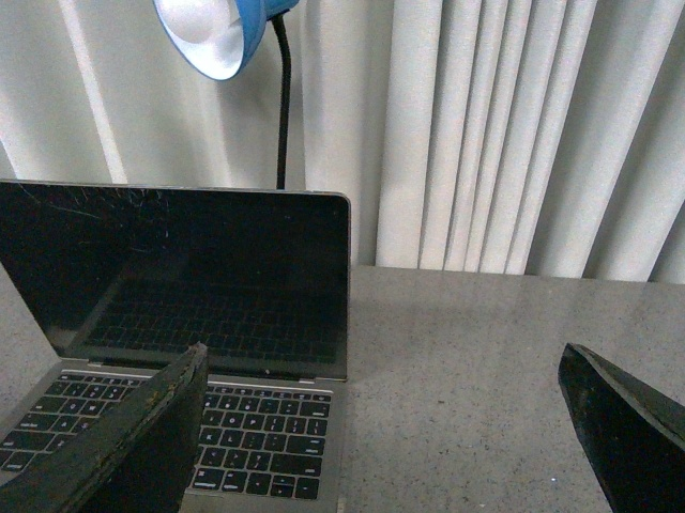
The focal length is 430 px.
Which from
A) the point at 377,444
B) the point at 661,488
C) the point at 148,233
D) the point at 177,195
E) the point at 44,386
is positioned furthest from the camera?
the point at 44,386

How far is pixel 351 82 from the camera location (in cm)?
49.8

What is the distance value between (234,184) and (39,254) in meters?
0.270

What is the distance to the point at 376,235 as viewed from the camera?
2.144 ft

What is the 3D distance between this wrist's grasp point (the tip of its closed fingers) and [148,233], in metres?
0.279

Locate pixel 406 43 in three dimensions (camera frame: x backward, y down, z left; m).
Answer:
(-0.463, -0.239, -0.069)

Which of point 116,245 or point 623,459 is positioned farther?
point 116,245

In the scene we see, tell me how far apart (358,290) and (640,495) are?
1.668 ft

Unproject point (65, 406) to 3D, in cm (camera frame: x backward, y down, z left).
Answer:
(-40.3, 13.9, 26.5)

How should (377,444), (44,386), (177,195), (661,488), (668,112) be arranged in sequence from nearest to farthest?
(661,488) < (177,195) < (377,444) < (44,386) < (668,112)

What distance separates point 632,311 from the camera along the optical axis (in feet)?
1.813

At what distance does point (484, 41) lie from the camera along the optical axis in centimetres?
44.8

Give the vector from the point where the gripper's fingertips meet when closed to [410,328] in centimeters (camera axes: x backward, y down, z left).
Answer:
(-41.4, 5.8, -7.3)

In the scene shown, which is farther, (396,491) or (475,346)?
(475,346)

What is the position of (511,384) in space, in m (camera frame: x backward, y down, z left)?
(-0.441, 0.128, -0.174)

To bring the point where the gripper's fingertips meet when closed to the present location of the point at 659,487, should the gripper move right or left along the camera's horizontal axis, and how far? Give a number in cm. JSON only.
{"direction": "right", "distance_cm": 4.7}

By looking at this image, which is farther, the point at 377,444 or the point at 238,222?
the point at 377,444

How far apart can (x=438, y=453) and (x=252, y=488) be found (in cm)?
15.9

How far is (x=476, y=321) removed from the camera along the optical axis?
1.735 ft

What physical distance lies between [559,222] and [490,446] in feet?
1.183

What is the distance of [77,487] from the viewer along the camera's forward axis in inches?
2.27

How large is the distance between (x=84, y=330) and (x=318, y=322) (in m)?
0.235

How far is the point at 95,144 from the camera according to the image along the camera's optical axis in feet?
2.071

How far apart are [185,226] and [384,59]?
0.341 m

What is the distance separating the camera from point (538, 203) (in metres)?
0.557

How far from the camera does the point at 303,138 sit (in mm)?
565

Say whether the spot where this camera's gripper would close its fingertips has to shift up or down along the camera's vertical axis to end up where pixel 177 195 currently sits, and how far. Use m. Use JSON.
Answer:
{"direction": "up", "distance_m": 0.070}
